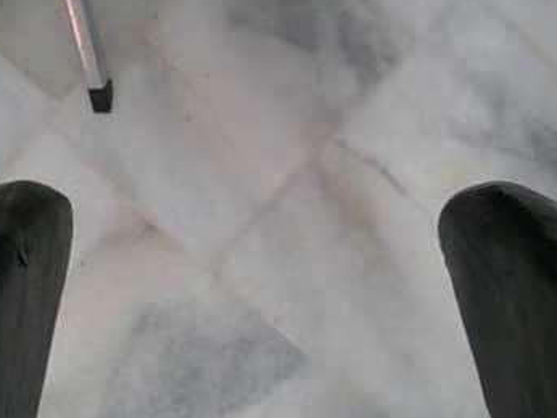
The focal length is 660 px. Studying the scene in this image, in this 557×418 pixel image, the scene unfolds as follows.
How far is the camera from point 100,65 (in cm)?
73.1

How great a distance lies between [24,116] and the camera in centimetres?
76.3

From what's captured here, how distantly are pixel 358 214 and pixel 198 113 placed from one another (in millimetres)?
215

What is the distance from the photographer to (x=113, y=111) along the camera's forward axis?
757 mm

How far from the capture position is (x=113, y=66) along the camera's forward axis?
77.1 cm

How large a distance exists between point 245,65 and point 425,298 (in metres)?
0.328

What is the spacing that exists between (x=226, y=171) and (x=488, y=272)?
2.143 ft

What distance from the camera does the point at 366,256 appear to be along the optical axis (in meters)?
0.710

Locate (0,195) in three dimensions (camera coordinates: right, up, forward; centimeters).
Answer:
(-3.8, 0.2, 8.7)

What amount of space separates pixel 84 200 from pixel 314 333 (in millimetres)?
295

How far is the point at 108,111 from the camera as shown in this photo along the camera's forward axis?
29.80 inches

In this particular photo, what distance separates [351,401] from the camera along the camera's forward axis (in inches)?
26.66

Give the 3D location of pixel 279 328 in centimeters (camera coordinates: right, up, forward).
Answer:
(0.0, -12.6, 69.6)

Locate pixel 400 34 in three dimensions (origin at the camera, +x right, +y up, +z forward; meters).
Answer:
(0.140, 0.202, 0.765)

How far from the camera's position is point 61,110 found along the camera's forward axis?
2.497ft

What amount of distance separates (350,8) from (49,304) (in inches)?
29.05

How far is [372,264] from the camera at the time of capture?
708mm

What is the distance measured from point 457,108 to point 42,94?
1.590 feet
